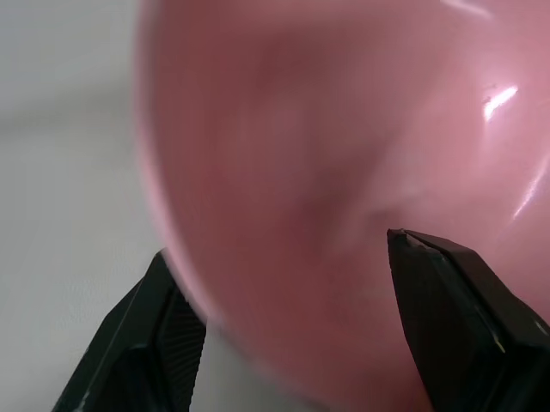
distance from camera to the spot at pixel <412, 204>?

4.6 in.

What is the distance between the camera and the spot at pixel <404, 154>?

4.7 in.

How far away does the spot at pixel <513, 107> sit from the point where this was shot?

4.8 in.

Which has the larger distance to the camera, the spot at pixel <294, 120> or the spot at pixel <136, 357>?

The spot at pixel <294, 120>.

Depth estimate for the spot at pixel <540, 109>, please.

4.7 in.

